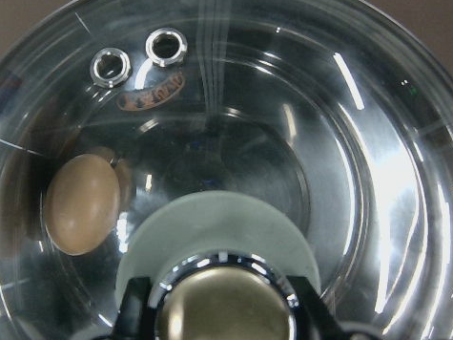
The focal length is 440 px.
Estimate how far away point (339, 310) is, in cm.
25.5
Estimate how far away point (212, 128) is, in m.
0.266
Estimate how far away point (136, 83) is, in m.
0.236
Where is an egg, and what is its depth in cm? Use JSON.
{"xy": [83, 193], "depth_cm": 25.0}
